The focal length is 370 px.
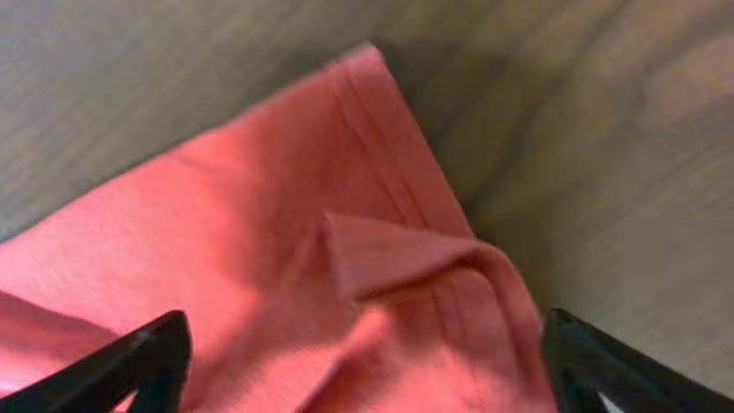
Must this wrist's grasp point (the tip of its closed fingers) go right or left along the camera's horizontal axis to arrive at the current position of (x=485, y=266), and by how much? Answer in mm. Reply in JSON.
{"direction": "right", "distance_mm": 40}

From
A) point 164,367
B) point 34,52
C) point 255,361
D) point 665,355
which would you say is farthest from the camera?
point 34,52

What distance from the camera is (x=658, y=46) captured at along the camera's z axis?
0.12 metres

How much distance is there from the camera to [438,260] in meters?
0.12

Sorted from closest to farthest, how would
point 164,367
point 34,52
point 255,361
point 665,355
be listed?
point 164,367
point 665,355
point 255,361
point 34,52

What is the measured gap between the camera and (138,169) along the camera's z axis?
156mm

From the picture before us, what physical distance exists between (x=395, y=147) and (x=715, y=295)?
108 mm

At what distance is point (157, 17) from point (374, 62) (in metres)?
0.10

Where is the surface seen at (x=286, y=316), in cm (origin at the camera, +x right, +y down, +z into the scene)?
(-2.9, 4.1, 13.8)

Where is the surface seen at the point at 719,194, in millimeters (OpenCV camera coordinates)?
(108, -3, 112)

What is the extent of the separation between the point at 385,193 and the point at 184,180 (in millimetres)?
83

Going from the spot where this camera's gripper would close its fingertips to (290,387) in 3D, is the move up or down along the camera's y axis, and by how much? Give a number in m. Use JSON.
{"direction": "down", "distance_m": 0.032}

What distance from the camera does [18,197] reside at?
0.17 metres

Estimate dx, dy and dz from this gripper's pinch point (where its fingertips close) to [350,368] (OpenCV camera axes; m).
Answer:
(-0.005, 0.024, 0.038)

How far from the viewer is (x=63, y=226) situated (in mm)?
162

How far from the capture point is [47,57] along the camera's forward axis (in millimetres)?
171

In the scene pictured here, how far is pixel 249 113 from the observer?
146mm

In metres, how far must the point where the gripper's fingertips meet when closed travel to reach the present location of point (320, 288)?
0.04

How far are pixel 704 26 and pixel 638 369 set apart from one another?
0.12m

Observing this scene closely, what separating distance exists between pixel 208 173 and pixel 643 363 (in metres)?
0.15

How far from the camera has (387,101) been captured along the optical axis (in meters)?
0.13

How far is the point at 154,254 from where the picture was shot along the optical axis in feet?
0.50

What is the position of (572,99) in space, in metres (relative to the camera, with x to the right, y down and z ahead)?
(0.069, -0.035, 0.122)

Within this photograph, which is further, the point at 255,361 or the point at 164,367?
the point at 255,361

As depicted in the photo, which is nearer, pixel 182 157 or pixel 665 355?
pixel 665 355

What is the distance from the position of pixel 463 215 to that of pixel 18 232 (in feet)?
0.65

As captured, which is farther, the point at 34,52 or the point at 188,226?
the point at 34,52
